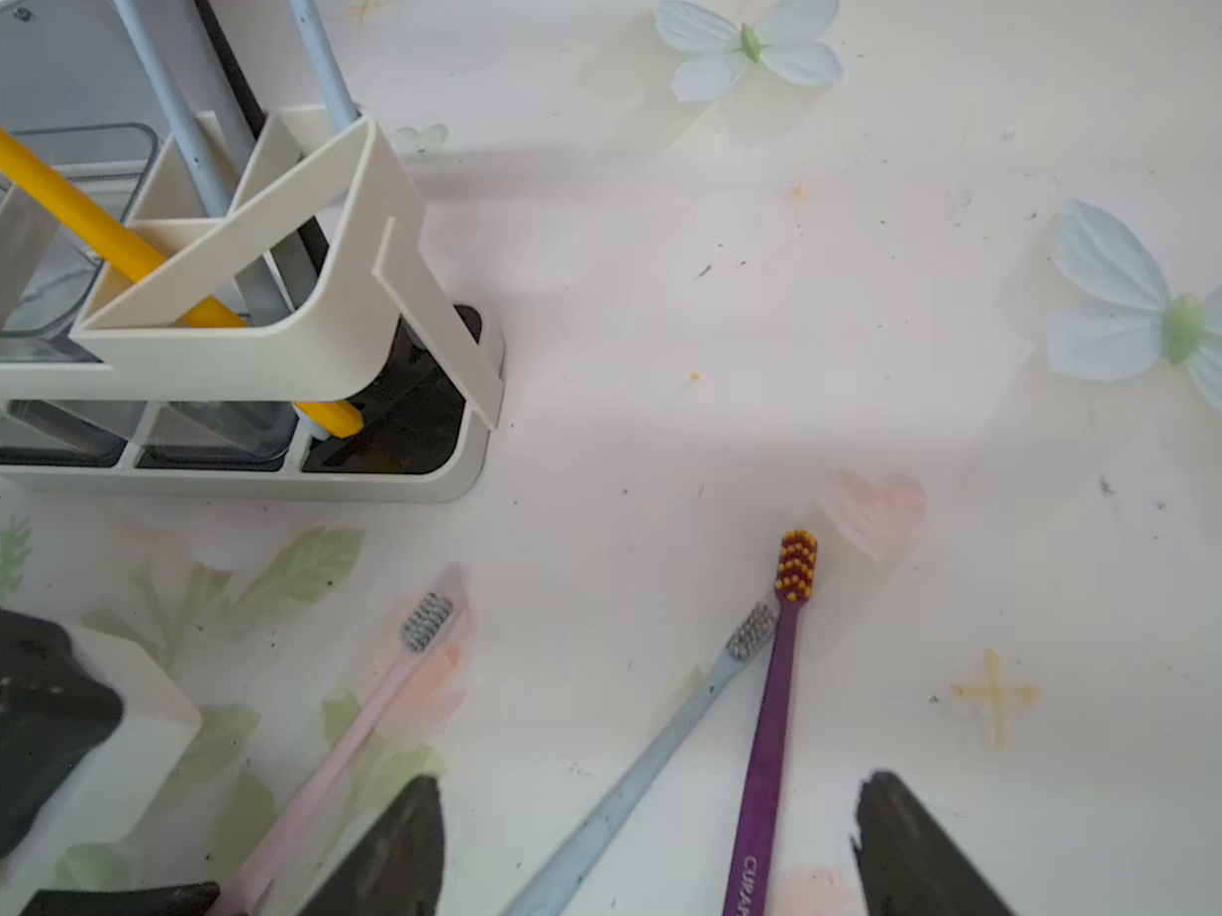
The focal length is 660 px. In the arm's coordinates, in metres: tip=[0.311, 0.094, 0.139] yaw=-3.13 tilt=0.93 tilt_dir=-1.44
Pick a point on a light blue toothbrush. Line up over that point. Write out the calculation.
Light blue toothbrush: pixel (620, 789)
Where the gripper would land: (717, 788)
Offset right in the picture ≈ -0.032 m
Offset up in the picture ≈ -0.001 m
Picture right, in the arm's axes = (cos(yaw), sin(yaw)) = (cos(-3.13), sin(-3.13)) = (-1.000, -0.012)
Picture up, in the arm's axes = (-sin(yaw), cos(yaw)) = (0.012, -1.000)
Move = offset right × picture right + offset up × picture up = -0.032 × (-1.000, -0.012) + (-0.001) × (0.012, -1.000) = (0.032, 0.001) m
Target = tip + move = (0.311, 0.094) + (0.032, 0.001) = (0.343, 0.095) m
Length of the move = √(0.032² + 0.001²) = 0.032 m
Lined up to begin with (within 0.02 m)? 0.032 ≥ 0.02, so no
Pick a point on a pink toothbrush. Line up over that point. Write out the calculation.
Pink toothbrush: pixel (343, 748)
Where the gripper would land: (717, 788)
Offset right in the picture ≈ -0.134 m
Offset up in the picture ≈ 0.011 m
Picture right, in the arm's axes = (cos(yaw), sin(yaw)) = (cos(-3.13), sin(-3.13)) = (-1.000, -0.012)
Picture up, in the arm's axes = (-sin(yaw), cos(yaw)) = (0.012, -1.000)
Move = offset right × picture right + offset up × picture up = -0.134 × (-1.000, -0.012) + 0.011 × (0.012, -1.000) = (0.134, -0.009) m
Target = tip + move = (0.311, 0.094) + (0.134, -0.009) = (0.445, 0.085) m
Length of the move = √(0.134² + (-0.009)²) = 0.134 m
Lined up to begin with (within 0.02 m)? 0.134 ≥ 0.02, so no
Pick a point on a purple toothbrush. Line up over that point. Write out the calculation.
Purple toothbrush: pixel (766, 767)
Where the gripper would land: (717, 788)
Offset right in the picture ≈ 0.016 m
Offset up in the picture ≈ 0.006 m
Picture right, in the arm's axes = (cos(yaw), sin(yaw)) = (cos(-3.13), sin(-3.13)) = (-1.000, -0.012)
Picture up, in the arm's axes = (-sin(yaw), cos(yaw)) = (0.012, -1.000)
Move = offset right × picture right + offset up × picture up = 0.016 × (-1.000, -0.012) + 0.006 × (0.012, -1.000) = (-0.016, -0.006) m
Target = tip + move = (0.311, 0.094) + (-0.016, -0.006) = (0.295, 0.088) m
Length of the move = √((-0.016)² + (-0.006)²) = 0.017 m
Lined up to begin with (within 0.02 m)? 0.017 < 0.02, so yes
